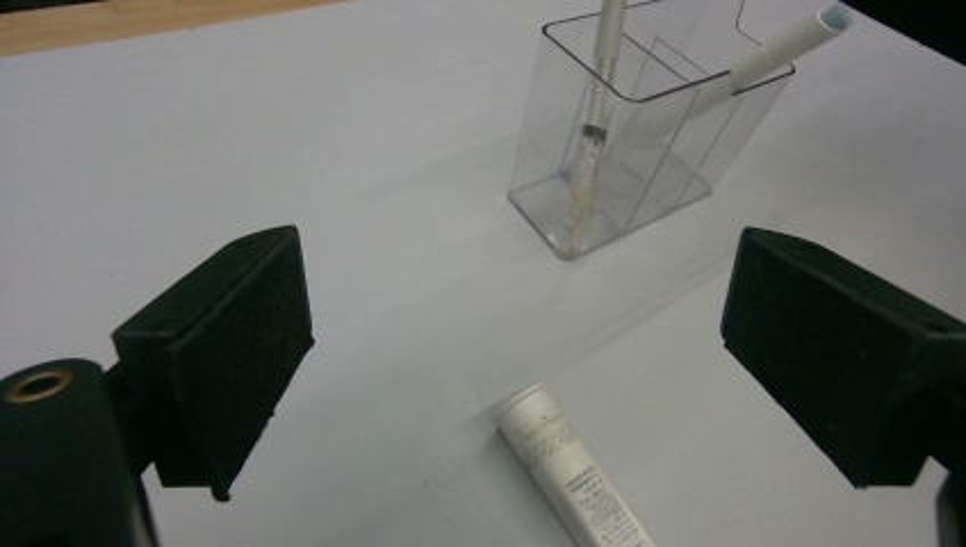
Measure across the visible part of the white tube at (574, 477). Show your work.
Real size: about 2.2 cm
Endpoints: (547, 497), (595, 463)
Size in pixels = sqrt((595 - 547)^2 + (497 - 463)^2) = 59 px
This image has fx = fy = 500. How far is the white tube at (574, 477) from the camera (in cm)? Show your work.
Distance = focal length * real size / size in pixels = 500 * 2.2 / 59 = 18.6 cm
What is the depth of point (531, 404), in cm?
19.6
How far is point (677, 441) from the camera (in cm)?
21.7
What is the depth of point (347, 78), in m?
0.348
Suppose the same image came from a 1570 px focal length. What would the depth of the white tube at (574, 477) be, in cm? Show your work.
Distance = focal length * real size / size in pixels = 1570 * 2.2 / 59 = 58.5 cm
